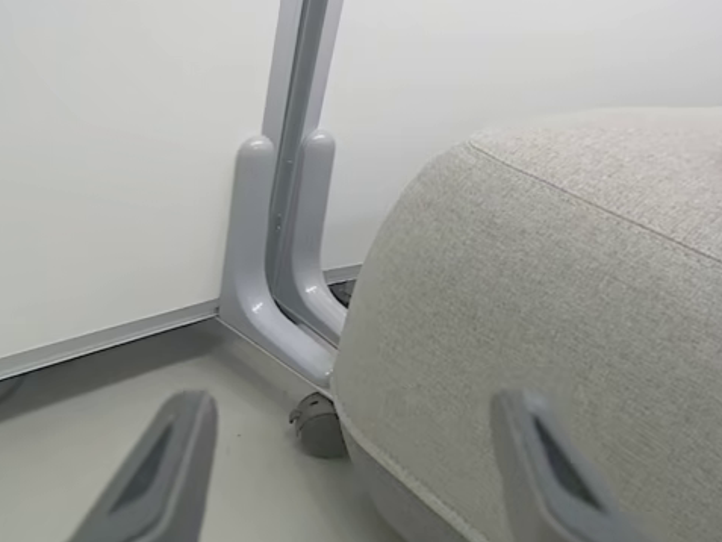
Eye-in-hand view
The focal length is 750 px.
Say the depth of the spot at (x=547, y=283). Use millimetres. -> 396 millimetres
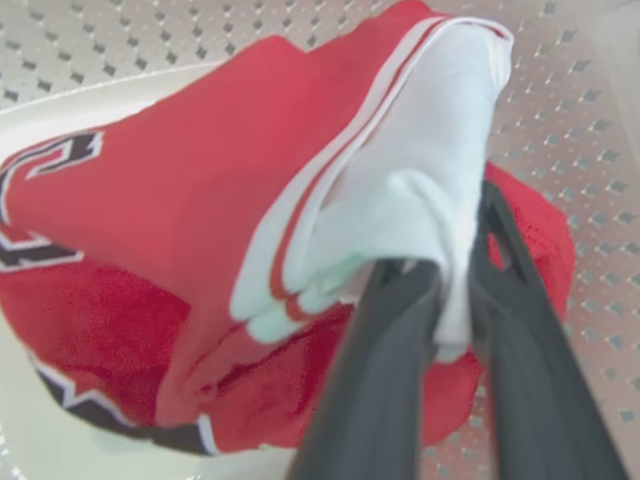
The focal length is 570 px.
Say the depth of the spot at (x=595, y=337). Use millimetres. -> 219 millimetres
